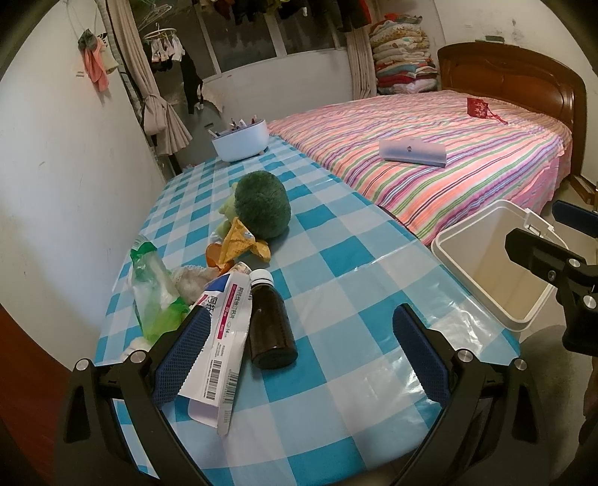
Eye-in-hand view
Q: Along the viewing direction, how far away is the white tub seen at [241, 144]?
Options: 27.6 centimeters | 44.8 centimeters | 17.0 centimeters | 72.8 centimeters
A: 72.8 centimeters
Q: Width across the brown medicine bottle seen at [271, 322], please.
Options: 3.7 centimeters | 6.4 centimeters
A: 3.7 centimeters
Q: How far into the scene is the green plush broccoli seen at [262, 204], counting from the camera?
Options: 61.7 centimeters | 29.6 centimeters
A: 29.6 centimeters
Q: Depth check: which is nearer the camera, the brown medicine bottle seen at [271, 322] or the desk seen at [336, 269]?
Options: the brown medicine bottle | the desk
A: the brown medicine bottle
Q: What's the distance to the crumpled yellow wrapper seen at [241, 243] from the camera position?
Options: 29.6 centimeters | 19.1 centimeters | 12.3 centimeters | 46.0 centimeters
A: 29.6 centimeters
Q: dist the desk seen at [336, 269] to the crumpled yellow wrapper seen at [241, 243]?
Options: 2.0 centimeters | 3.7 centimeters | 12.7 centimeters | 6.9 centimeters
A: 12.7 centimeters
